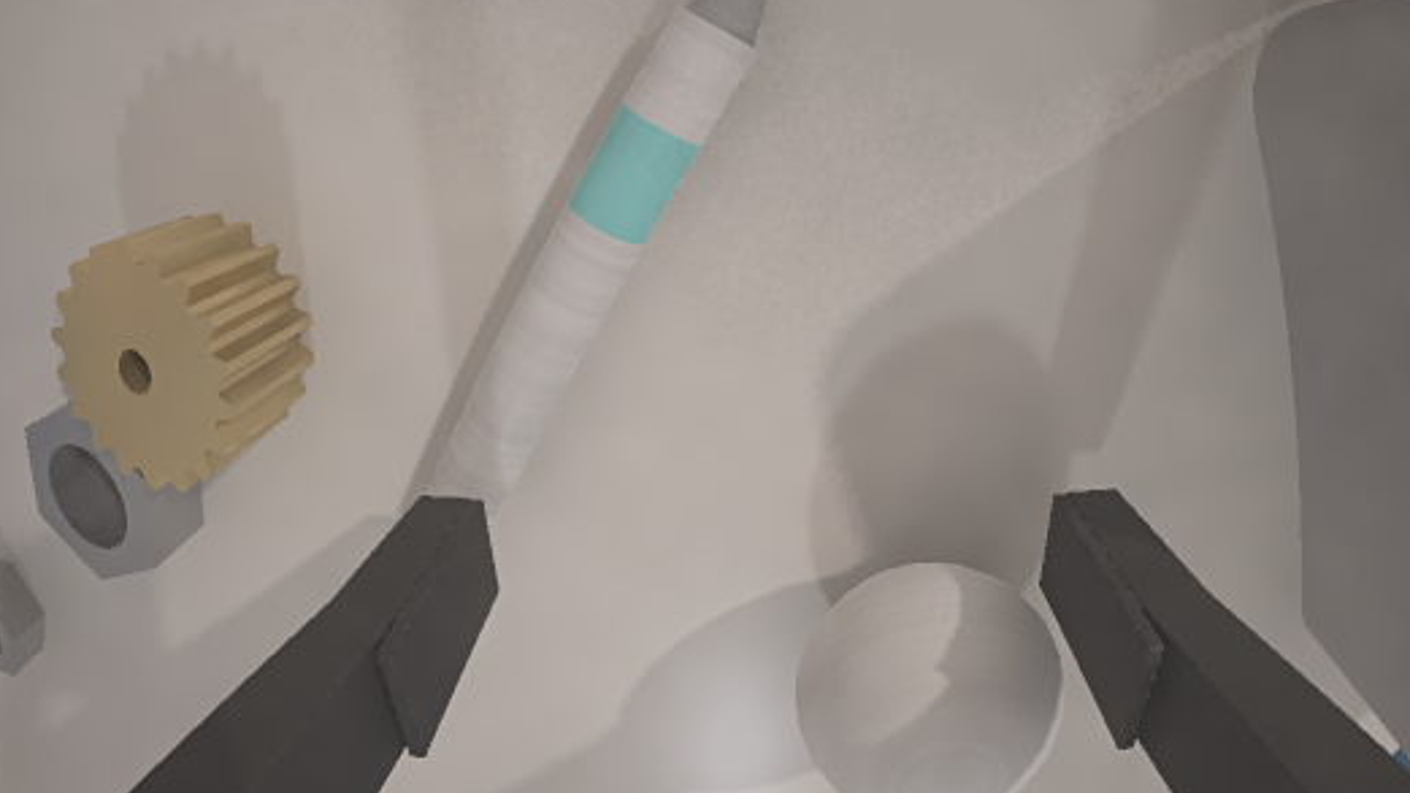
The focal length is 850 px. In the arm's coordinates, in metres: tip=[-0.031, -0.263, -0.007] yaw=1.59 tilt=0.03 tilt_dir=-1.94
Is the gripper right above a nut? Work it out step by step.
Nut: at (96, 502)
Spot straight below the gripper: (771, 498)
Error right in the picture ≈ -0.130 m
Error up in the picture ≈ -0.005 m
Picture right, in the arm's axes = (cos(yaw), sin(yaw)) = (cos(1.59), sin(1.59)) = (-0.019, 1.000)
Picture up, in the arm's axes = (-sin(yaw), cos(yaw)) = (-1.000, -0.019)
Move = error right × picture right + error up × picture up = -0.130 × (-0.019, 1.000) + (-0.005) × (-1.000, -0.019) = (0.007, -0.130) m
Goal = tip + move = (-0.031, -0.263) + (0.007, -0.130) = (-0.024, -0.393) m
Distance to move = √(0.007² + (-0.130)²) = 0.130 m
Lined up (within 0.02 m)? 0.130 ≥ 0.02, so no
